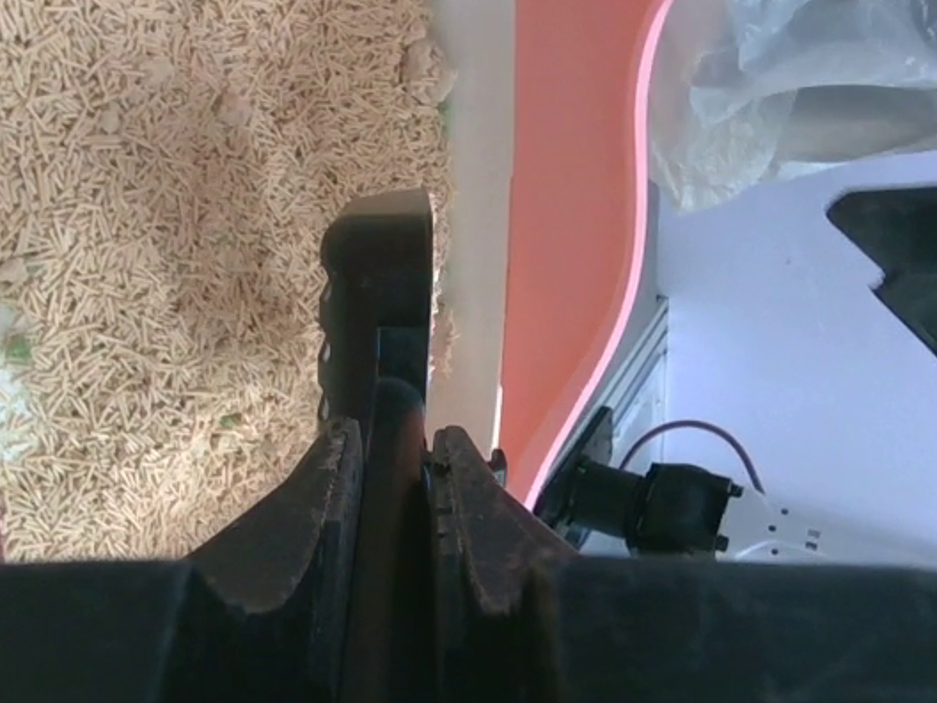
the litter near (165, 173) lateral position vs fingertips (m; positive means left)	+0.08
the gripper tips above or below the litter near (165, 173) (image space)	below
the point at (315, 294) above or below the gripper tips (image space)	above
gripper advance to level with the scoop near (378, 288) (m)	0.04
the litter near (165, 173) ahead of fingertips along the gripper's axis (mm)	136
